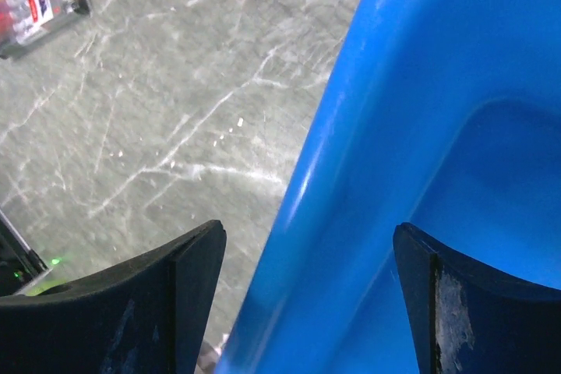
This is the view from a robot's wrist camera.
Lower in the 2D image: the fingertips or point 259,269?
Point 259,269.
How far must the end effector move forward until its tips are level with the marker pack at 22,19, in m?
0.248 m.
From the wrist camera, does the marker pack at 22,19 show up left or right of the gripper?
Left.
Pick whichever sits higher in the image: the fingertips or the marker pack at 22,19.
The marker pack at 22,19.
